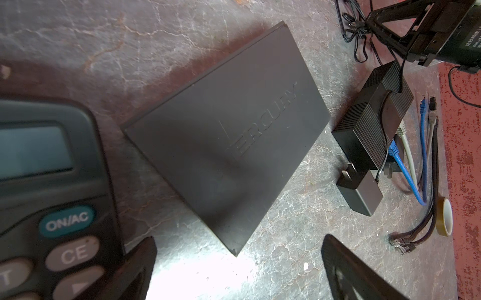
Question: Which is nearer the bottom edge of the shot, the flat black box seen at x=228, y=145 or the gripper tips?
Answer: The gripper tips

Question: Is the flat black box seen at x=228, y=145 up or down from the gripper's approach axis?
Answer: Up

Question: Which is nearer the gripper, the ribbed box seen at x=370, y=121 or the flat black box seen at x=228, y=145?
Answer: The flat black box

